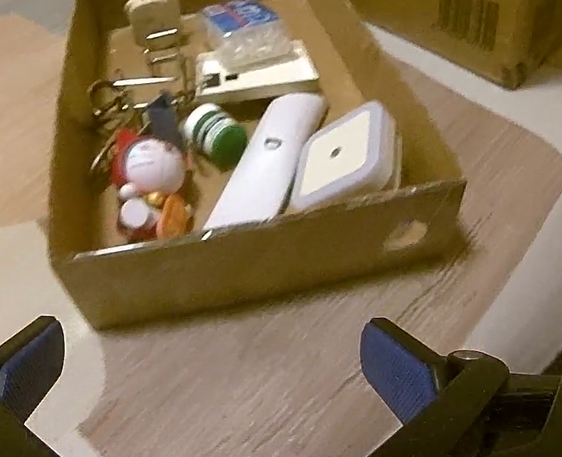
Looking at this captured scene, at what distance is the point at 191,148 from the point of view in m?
0.374

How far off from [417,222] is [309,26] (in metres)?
0.268

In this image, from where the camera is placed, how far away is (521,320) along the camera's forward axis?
0.302 meters

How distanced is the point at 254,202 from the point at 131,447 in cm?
16.0

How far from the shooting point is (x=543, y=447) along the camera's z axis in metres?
0.065

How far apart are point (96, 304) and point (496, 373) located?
9.08 inches

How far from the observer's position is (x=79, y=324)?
0.975 ft

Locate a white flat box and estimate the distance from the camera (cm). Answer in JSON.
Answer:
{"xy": [257, 77], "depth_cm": 41.3}

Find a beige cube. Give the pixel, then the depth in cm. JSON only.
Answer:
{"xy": [152, 12], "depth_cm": 43.7}

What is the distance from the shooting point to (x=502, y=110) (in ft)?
1.291

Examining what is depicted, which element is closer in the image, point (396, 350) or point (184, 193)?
point (396, 350)

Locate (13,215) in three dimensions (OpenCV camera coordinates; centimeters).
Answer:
(-18.5, -0.7, 35.2)

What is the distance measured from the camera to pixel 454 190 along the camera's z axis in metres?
0.268

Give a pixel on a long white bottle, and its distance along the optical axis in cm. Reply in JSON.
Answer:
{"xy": [265, 169], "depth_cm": 34.6}

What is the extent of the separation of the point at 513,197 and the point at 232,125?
0.191 m

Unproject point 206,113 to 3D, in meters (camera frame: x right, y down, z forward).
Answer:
(-0.049, -0.076, 0.358)

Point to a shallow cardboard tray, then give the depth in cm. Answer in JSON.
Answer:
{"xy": [251, 265], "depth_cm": 27.7}

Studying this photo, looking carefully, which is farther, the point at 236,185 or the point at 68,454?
the point at 236,185

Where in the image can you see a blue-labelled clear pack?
(243, 23)

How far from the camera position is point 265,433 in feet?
0.818

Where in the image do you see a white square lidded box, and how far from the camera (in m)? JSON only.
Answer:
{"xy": [343, 155], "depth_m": 0.310}

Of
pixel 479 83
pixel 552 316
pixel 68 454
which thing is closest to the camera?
pixel 68 454

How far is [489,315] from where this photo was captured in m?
0.291
